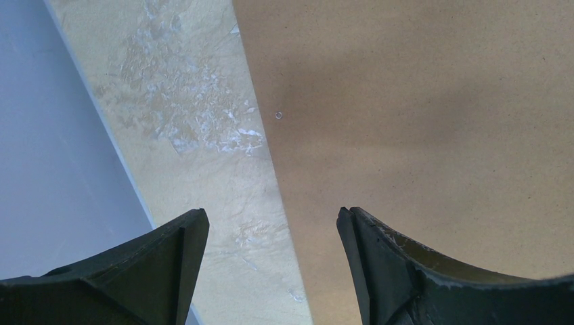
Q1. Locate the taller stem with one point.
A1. not in view

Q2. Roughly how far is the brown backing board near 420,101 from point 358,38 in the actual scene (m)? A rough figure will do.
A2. 0.05m

